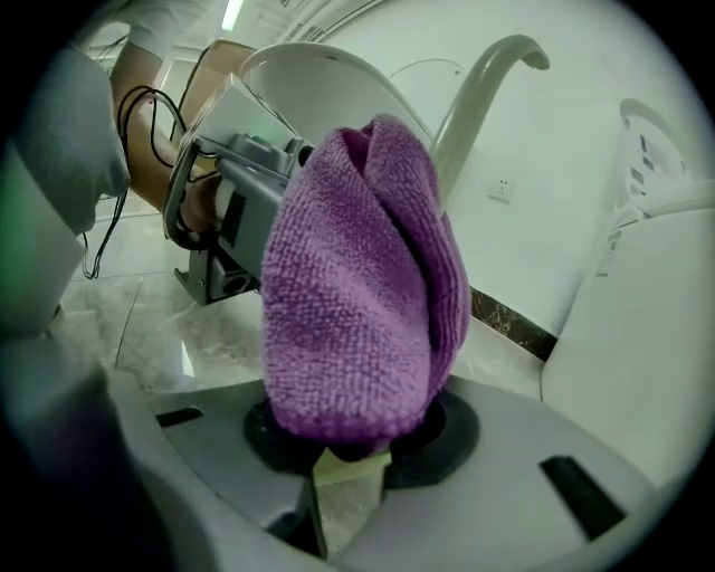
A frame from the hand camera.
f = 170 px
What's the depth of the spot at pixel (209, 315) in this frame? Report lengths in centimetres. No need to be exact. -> Estimated at 22 centimetres.
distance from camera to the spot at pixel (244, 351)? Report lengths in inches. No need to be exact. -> I'd estimate 8 inches.
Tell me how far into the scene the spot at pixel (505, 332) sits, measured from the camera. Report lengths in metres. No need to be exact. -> Maybe 0.46 metres.
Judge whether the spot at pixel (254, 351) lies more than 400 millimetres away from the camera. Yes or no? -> no
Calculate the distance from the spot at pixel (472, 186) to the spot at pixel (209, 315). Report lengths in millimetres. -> 827 millimetres or so.
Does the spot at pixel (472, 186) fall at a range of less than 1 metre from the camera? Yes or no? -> yes
